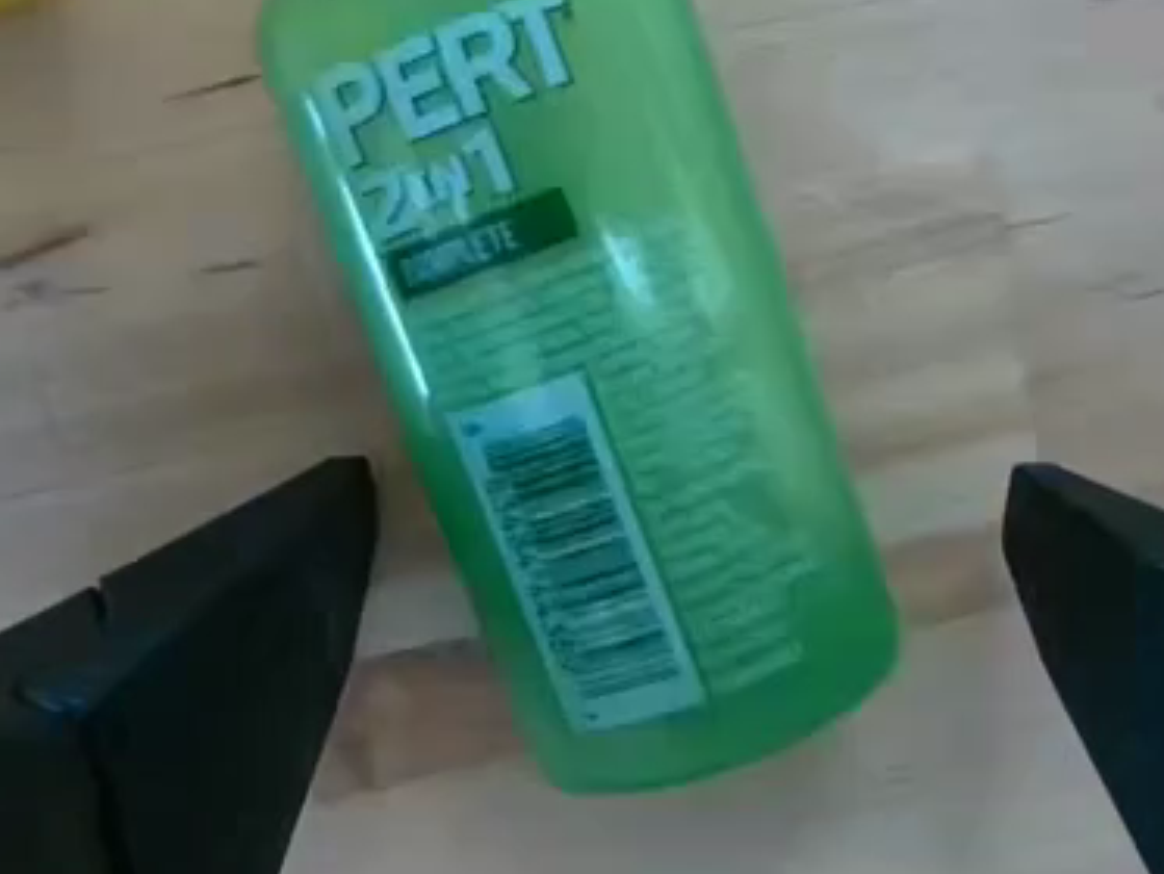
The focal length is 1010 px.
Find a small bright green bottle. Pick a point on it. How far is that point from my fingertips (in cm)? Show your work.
Where the fingertips would meet: at (686, 509), depth ≈ 11.0 cm
Small bright green bottle: at (582, 357), depth ≈ 8.8 cm
Ahead = object depth - fingertip depth = 8.8 - 11.0 = -2.2 cm
Right of the fingertips ≈ -1.1 cm
Down from the fingertips ≈ -1.7 cm
Straight-line distance = sqrt(ahead^2 + right^2 + down^2) = sqrt((-2.2)^2 + (-1.1)^2 + (-1.7)^2) = 3.0 cm
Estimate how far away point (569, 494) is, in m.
0.090
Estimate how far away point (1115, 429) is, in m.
0.121
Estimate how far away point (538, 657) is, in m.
0.094
